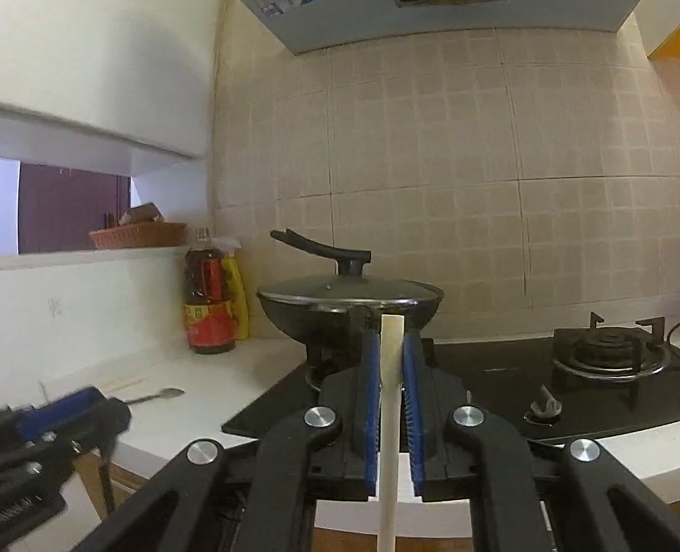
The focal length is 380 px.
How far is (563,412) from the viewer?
38.9cm

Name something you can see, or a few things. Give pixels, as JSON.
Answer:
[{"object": "white chopstick-like utensil", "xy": [388, 467]}]

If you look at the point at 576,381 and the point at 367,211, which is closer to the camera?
the point at 576,381

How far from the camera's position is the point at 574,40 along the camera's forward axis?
2.206 feet

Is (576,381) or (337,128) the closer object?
(576,381)

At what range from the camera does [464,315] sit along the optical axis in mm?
835

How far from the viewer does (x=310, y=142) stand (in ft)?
2.99

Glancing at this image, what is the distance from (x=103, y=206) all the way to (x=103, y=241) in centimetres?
40.6

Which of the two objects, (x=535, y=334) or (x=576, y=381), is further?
(x=535, y=334)

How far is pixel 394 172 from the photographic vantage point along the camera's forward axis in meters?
0.85

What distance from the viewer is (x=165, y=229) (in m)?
0.91

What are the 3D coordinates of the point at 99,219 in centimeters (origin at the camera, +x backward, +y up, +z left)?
(-116.7, 18.6, 89.1)

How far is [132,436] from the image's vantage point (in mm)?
429

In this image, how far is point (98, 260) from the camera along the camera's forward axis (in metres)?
0.63

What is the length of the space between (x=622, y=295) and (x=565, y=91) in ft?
1.70

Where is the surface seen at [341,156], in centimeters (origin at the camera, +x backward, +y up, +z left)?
(-88.9, 29.1, 0.0)

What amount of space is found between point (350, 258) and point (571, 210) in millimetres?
537

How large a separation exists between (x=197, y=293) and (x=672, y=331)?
1.03 meters
